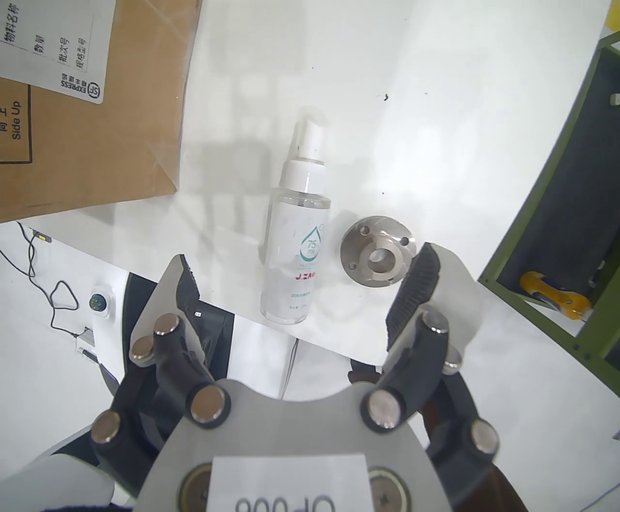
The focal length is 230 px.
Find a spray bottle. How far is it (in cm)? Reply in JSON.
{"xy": [295, 241], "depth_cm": 15.2}
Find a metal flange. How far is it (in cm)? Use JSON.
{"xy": [378, 252], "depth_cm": 16.8}
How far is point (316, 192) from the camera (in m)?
0.151
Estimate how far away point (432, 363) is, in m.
0.068
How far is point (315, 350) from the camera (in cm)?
93.2
